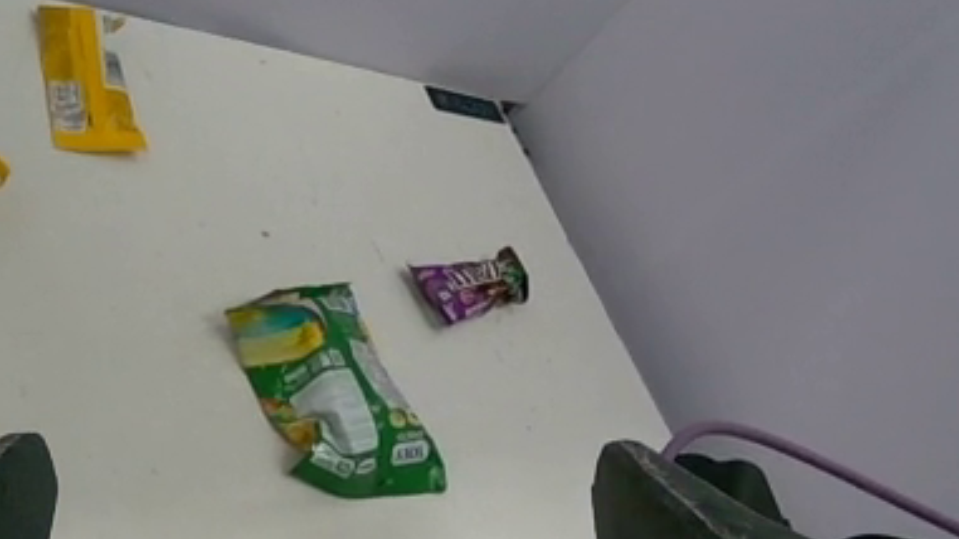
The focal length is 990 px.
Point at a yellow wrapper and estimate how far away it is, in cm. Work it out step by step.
Pixel: (89, 117)
Edge pixels: (46, 85), (121, 74)
Apparent size = √((121 − 46)² + (85 − 74)²) = 76 px
True size ≈ 5.4 cm
Depth = focal length × true size / apparent size = 990 × 5.4 / 76 = 70.3 cm
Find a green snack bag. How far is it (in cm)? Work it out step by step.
Pixel: (325, 389)
Edge pixels: (282, 290), (381, 494)
Apparent size = √((381 − 282)² + (494 − 290)²) = 227 px
True size ≈ 15.6 cm
Depth = focal length × true size / apparent size = 990 × 15.6 / 227 = 68.0 cm
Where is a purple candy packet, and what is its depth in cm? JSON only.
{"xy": [459, 288], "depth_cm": 83.6}
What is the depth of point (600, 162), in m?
1.059
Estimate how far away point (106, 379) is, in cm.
61.2
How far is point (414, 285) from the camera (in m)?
0.832
